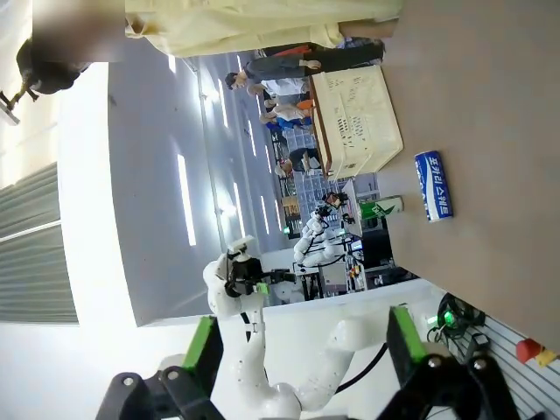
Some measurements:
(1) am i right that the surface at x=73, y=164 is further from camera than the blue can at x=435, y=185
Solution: yes
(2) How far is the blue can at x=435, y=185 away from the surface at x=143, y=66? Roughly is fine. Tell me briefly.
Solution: About 11 ft, straight-line.
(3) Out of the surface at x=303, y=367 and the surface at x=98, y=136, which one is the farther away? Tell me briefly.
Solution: the surface at x=98, y=136
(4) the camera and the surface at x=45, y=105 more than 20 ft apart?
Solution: no
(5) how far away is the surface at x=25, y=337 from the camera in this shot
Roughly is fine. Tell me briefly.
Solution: Estimated at 8 ft.
